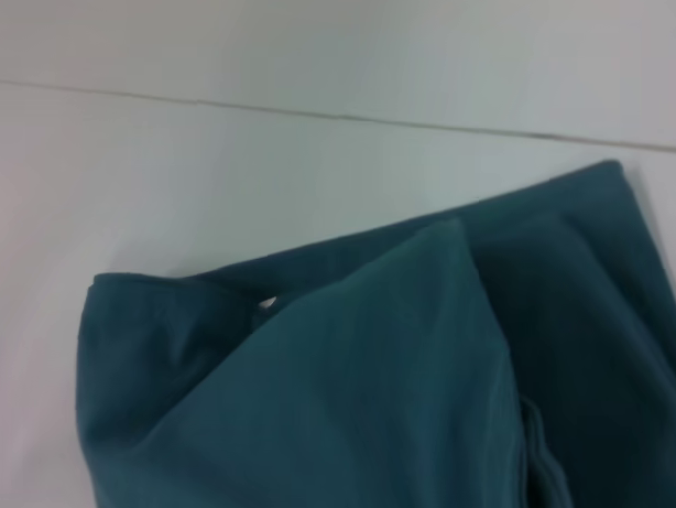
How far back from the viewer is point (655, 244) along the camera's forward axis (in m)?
0.318

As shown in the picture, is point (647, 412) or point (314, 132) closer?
point (647, 412)

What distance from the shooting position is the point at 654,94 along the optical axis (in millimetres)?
351

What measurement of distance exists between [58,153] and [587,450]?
38.1 centimetres

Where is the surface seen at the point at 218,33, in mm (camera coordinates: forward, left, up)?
(470, 84, 154)

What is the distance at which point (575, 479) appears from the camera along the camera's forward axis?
0.283m

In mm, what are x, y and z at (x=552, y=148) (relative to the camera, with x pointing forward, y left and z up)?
(355, -114, 56)

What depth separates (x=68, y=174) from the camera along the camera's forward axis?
455 millimetres

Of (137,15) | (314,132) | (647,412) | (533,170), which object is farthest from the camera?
(137,15)

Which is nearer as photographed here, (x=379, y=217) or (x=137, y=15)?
(x=379, y=217)

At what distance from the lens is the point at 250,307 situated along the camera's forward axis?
14.49 inches

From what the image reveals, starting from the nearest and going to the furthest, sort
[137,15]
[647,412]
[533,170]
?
[647,412] < [533,170] < [137,15]

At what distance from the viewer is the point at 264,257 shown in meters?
0.378

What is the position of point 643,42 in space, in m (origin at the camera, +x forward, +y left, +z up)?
(0.366, -0.167, 0.116)

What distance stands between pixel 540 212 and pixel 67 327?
0.278 m

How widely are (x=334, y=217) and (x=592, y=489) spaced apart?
0.618 ft

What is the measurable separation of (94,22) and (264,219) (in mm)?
247

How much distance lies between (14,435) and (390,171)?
259 mm

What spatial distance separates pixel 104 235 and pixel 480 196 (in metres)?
0.234

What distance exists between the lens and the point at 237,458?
0.947 ft

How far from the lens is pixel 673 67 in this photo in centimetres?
35.4

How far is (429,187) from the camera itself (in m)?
0.367

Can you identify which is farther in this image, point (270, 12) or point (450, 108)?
point (270, 12)
